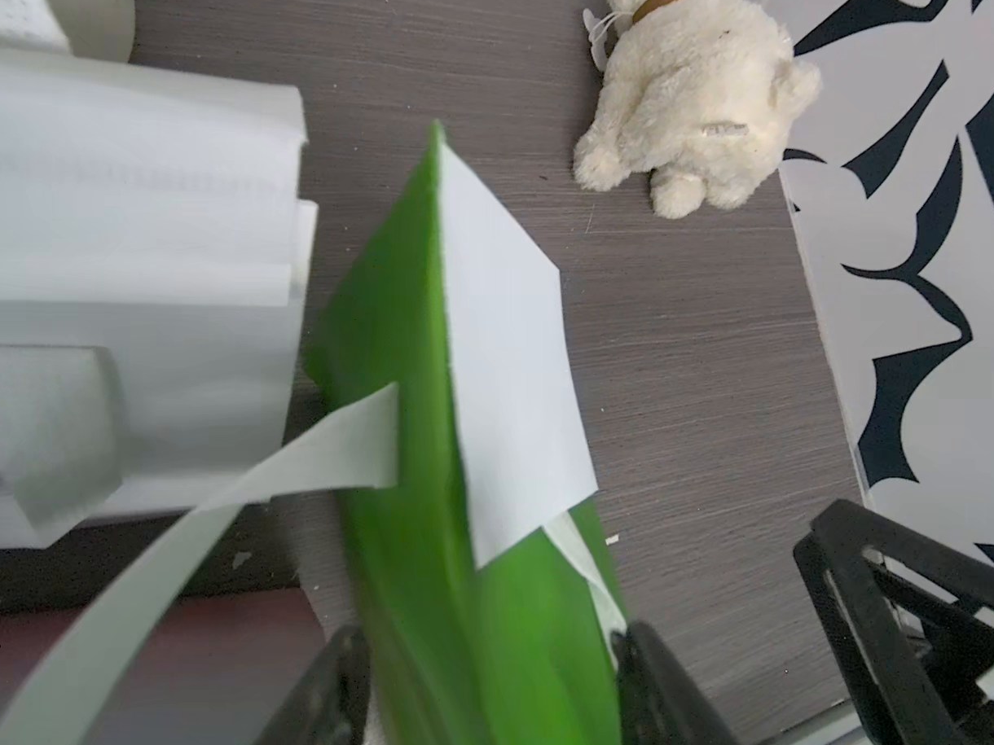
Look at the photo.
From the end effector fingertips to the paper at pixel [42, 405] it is 11.8 cm.
